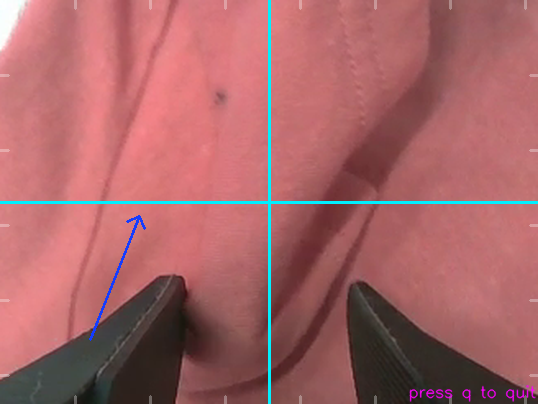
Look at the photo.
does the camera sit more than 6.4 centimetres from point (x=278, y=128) Yes.
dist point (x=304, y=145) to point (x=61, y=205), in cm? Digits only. 7.1
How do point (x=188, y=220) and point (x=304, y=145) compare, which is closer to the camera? point (x=304, y=145)
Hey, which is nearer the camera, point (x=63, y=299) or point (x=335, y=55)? point (x=335, y=55)
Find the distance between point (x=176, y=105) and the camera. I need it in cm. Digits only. 16.5
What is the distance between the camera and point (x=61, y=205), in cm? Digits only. 16.4
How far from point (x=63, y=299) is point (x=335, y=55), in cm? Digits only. 9.2
